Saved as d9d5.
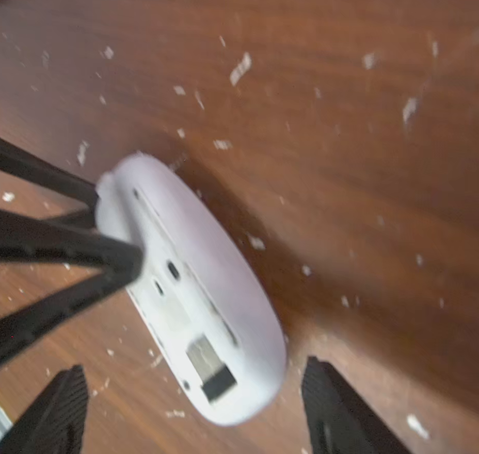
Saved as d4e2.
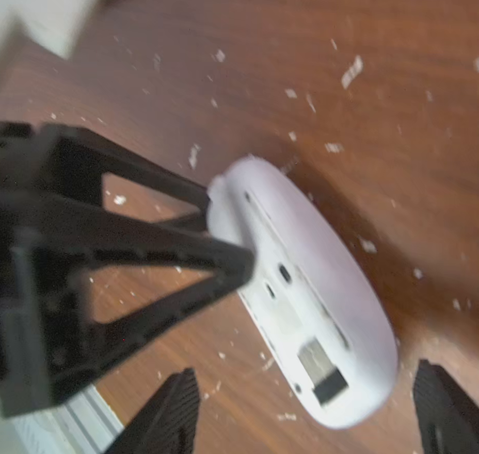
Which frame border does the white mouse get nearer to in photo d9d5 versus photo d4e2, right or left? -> left
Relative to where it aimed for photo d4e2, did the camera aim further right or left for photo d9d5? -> right
